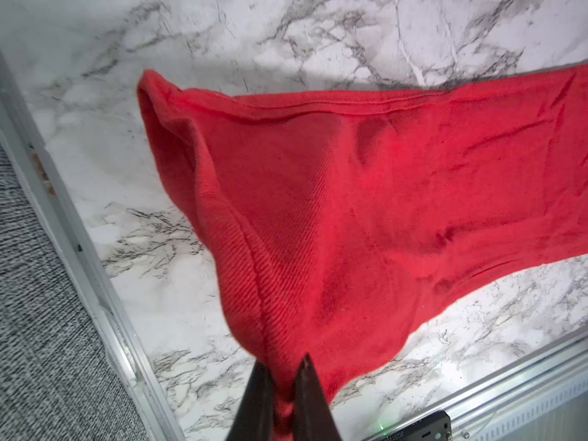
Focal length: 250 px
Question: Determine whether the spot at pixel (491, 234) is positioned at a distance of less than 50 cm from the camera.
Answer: Yes

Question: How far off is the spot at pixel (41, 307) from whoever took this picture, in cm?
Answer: 22.1 cm

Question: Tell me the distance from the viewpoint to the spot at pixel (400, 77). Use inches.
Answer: 10.9 in

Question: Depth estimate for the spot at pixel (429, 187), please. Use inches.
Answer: 11.5 in

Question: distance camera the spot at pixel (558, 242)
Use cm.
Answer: 37.8 cm

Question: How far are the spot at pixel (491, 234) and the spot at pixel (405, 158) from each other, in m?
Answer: 0.165 m

